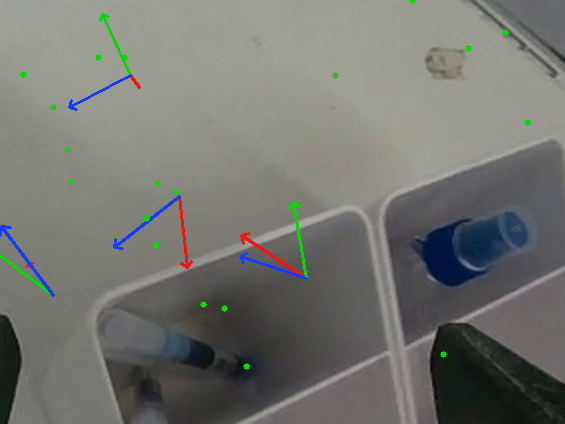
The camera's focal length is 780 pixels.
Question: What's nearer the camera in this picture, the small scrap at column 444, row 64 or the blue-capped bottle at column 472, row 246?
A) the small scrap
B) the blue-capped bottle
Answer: B) the blue-capped bottle

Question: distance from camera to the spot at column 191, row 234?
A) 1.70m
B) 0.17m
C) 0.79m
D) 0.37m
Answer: D) 0.37m

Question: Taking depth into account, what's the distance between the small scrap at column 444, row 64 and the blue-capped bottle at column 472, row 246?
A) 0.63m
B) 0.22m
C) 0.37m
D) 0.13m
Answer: B) 0.22m

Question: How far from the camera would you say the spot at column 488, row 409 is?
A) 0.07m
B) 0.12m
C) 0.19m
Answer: B) 0.12m

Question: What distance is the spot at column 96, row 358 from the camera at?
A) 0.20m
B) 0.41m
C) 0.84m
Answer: A) 0.20m

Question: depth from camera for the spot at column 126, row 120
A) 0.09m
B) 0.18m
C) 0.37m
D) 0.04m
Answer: C) 0.37m

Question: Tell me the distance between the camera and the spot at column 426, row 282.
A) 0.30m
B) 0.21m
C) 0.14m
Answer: A) 0.30m

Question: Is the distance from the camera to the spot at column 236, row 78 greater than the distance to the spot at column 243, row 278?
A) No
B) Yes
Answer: B) Yes

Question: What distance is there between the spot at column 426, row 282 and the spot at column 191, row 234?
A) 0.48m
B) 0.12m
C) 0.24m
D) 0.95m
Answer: B) 0.12m

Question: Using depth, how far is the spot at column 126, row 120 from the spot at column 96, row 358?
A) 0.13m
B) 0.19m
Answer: B) 0.19m

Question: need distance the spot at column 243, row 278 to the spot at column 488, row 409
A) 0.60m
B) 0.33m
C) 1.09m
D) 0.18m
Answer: D) 0.18m

